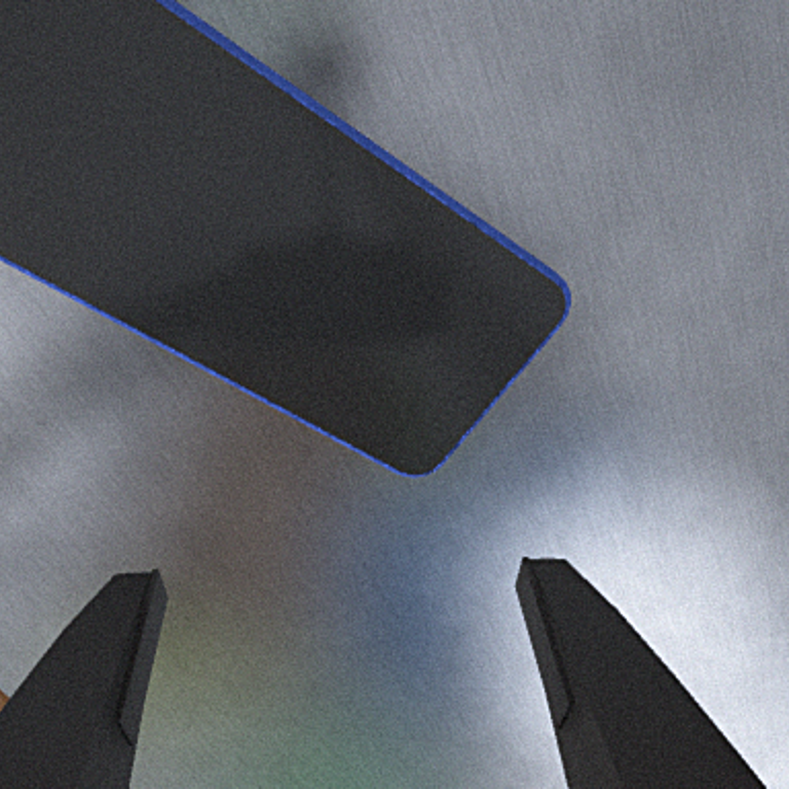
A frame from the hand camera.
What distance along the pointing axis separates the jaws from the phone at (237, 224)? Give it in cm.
7.3
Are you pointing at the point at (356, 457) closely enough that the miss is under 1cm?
no
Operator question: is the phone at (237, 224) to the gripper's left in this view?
yes
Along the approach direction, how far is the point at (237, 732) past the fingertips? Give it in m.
0.042
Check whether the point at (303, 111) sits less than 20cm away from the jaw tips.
yes
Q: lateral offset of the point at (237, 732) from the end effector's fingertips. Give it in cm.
left: 4.2
